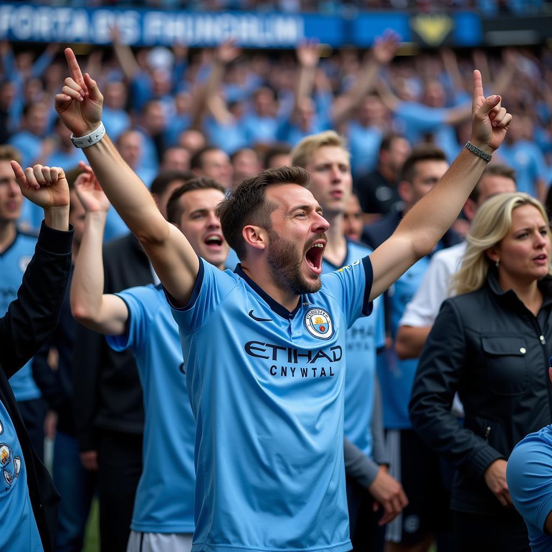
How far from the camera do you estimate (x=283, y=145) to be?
24.9 feet

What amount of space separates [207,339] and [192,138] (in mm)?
5888

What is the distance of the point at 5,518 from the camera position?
265 centimetres

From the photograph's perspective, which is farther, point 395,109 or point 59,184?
point 395,109

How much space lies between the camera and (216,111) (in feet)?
34.1

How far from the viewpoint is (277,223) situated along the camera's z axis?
3.02 m

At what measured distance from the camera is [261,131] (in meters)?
11.7

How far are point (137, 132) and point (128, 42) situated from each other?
12.0 m

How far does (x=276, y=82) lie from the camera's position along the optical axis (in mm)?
18438

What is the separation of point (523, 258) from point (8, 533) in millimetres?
2539

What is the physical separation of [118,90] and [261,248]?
8.62m

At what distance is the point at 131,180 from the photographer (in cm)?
257

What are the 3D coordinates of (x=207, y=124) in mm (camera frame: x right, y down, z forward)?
(-896, -1986, 10438)

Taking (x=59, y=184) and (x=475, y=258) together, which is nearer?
(x=59, y=184)

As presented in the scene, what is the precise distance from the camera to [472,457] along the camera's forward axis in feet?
11.5

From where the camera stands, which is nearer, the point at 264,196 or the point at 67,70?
the point at 264,196

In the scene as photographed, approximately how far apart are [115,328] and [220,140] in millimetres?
7214

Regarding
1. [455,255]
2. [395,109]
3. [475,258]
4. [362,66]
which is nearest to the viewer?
[475,258]

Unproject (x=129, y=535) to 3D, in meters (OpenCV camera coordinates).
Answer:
(-0.77, 1.35, 4.16)

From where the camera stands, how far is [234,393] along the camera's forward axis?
109 inches

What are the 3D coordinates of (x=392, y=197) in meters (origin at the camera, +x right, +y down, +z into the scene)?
(1.11, -0.75, 7.55)

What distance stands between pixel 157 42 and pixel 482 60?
854cm

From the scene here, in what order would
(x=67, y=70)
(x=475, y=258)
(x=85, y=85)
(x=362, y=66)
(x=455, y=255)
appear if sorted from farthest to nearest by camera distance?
1. (x=362, y=66)
2. (x=67, y=70)
3. (x=455, y=255)
4. (x=475, y=258)
5. (x=85, y=85)
